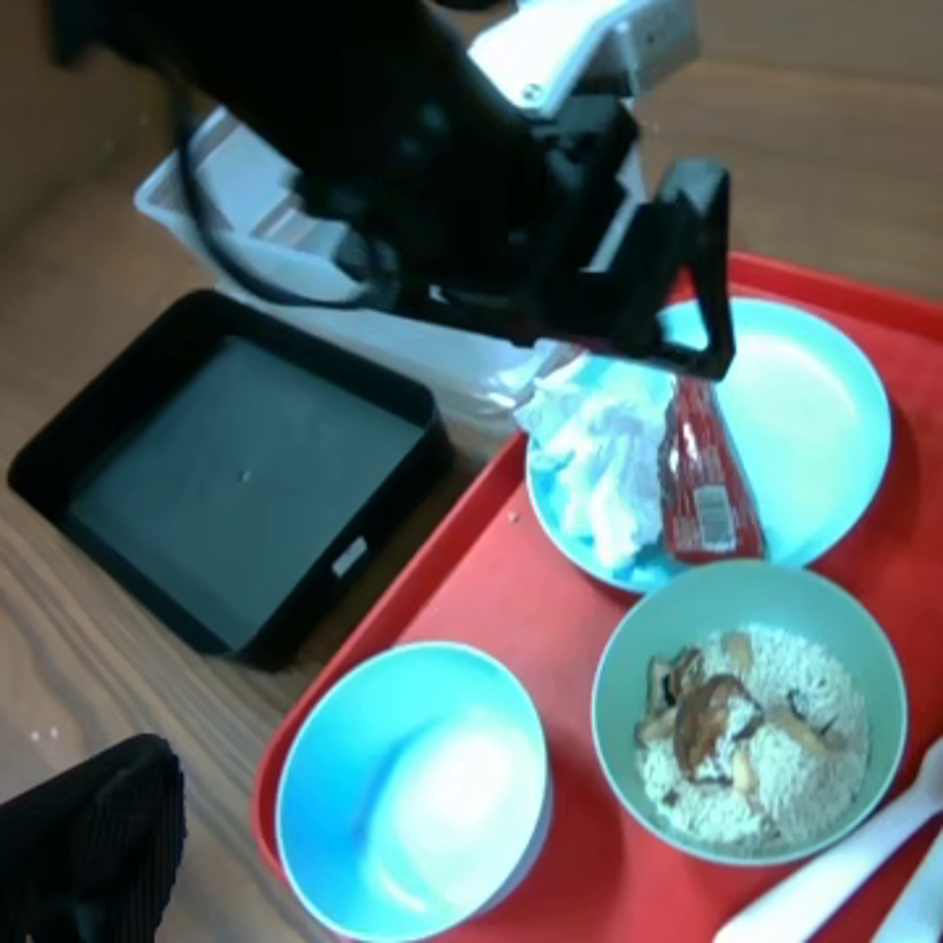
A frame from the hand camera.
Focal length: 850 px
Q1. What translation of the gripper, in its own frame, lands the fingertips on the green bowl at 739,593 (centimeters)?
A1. right by 6.6, down by 13.1 and forward by 24.3

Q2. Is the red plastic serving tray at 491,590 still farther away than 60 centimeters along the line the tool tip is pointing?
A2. No

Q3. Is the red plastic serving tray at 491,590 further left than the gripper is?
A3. Yes

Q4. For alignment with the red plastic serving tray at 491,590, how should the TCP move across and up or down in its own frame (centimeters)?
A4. left by 5.0 and down by 16.8

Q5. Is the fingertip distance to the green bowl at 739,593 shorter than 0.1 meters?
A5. No

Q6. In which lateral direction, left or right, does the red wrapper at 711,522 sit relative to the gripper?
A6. right

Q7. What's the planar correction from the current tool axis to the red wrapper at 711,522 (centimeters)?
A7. right by 5.7 and down by 11.4

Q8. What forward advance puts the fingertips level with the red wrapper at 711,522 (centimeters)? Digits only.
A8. 27.7

